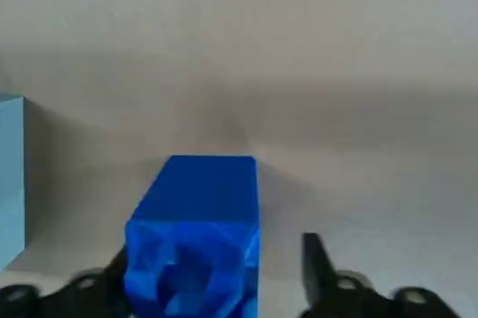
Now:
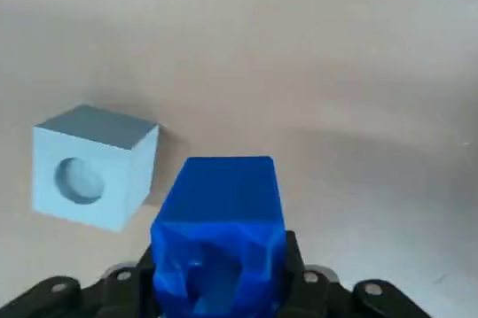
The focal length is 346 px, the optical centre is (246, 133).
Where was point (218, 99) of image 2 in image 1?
[143, 28]
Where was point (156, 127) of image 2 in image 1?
[8, 104]
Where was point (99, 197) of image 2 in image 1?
out of view
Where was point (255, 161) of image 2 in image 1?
moved
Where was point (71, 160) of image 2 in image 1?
out of view
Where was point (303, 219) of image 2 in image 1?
hidden
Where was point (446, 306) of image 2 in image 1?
out of view
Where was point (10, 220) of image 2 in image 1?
out of view
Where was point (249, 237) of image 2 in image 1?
moved
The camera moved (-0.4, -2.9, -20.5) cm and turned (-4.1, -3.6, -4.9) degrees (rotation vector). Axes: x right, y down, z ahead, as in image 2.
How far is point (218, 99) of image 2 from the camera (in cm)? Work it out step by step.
Same point in image 1: (143, 28)
Lens distortion: small
Corrected for the turn = (143, 28) rotated by (4.1, 3.6, 4.9) degrees = (174, -5)
Parallax in y = -5 - 99 = -104 px
Pixels from centre = -5 - 133 = -138 px
Depth = (focal length × move down - pixels from centre × move ahead) / parallax = (346 × (-2.9) - (-138) × (-20.5)) / (-104) = (-1003.4 - 2829) / (-104) = -3832.4 / (-104) = 36.9 cm
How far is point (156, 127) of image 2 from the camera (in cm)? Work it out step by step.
Same point in image 1: (8, 104)
Lens distortion: small
Corrected for the turn = (8, 104) rotated by (4.1, 3.6, 4.9) degrees = (41, 62)
Parallax in x = 41 - 156 = -115 px
Pixels from centre = 41 - 246 = -205 px
Depth = (focal length × move right - pixels from centre × move ahead) / parallax = (346 × (-0.4) - (-205) × (-20.5)) / (-115) = (-138.4 - 4202.5) / (-115) = -4340.9 / (-115) = 37.7 cm
